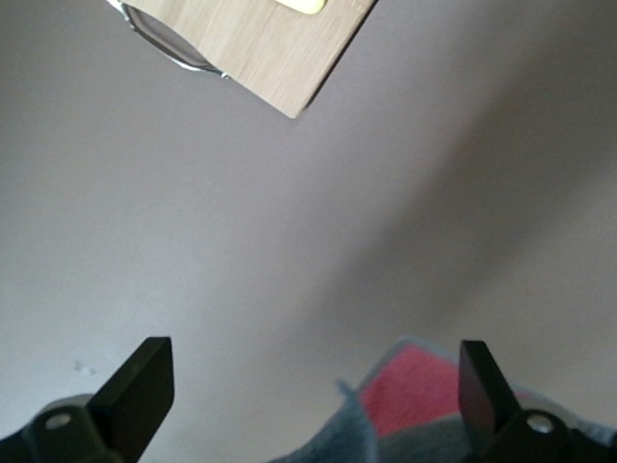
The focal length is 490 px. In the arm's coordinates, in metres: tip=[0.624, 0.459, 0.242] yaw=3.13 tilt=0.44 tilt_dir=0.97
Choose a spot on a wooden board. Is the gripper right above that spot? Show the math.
Wooden board: at (277, 51)
Where the gripper would land: (415, 107)
Gap right in the picture ≈ -0.101 m
Gap up in the picture ≈ 0.041 m
Picture right, in the arm's axes = (cos(yaw), sin(yaw)) = (cos(3.13), sin(3.13)) = (-1.000, 0.012)
Picture up, in the arm's axes = (-sin(yaw), cos(yaw)) = (-0.012, -1.000)
Move = gap right · picture right + gap up · picture up = -0.101 · (-1.000, 0.012) + 0.041 · (-0.012, -1.000) = (0.101, -0.042) m
Target = tip + move = (0.624, 0.459) + (0.101, -0.042) = (0.725, 0.417) m
Distance to move = √(0.101² + (-0.042)²) = 0.109 m
Lined up (within 0.02 m)? 0.109 ≥ 0.02, so no
